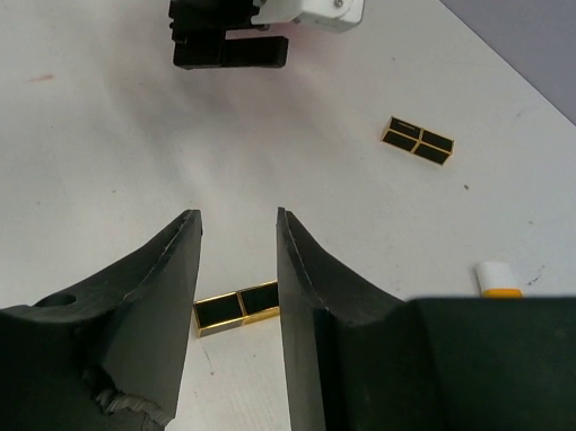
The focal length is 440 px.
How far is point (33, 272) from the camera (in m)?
0.358
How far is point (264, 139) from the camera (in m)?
0.478
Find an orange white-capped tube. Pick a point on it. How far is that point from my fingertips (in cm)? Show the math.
Where the fingertips would meet: at (238, 221), depth ≈ 14.9 cm
Orange white-capped tube: at (496, 278), depth ≈ 39.8 cm
Ahead = object depth - fingertip depth = 39.8 - 14.9 = 24.9 cm
Right of the fingertips ≈ 22.4 cm
Down from the fingertips ≈ 7.9 cm
Distance = √(ahead² + right² + down²) = √(24.9² + 22.4² + 7.9²) = 34.4 cm
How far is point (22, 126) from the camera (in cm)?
44.1
